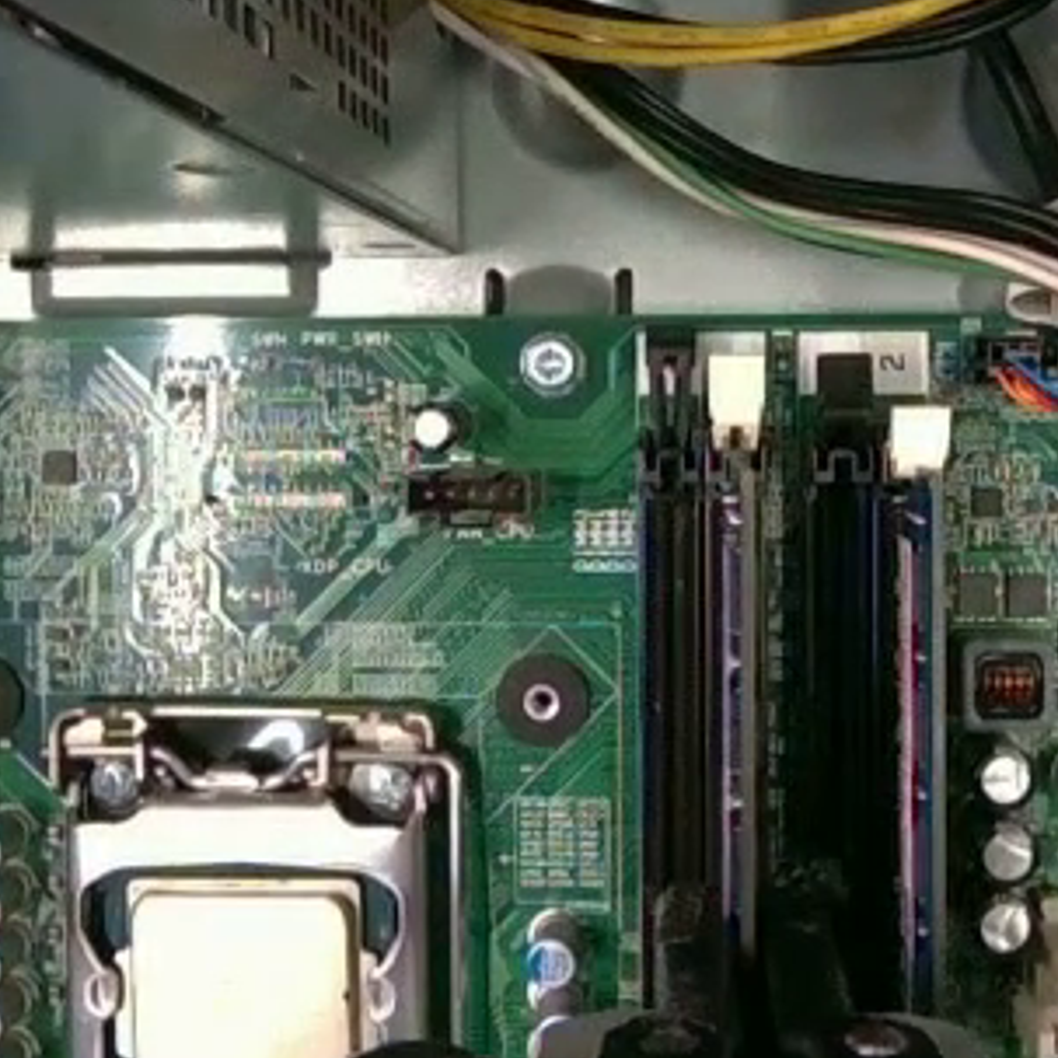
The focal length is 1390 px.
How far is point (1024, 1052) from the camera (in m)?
0.162
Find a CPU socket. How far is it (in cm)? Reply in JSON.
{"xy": [267, 857], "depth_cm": 17.4}
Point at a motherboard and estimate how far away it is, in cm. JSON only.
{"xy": [89, 731], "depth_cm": 17.7}
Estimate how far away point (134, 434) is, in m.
0.181
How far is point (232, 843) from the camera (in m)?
0.174
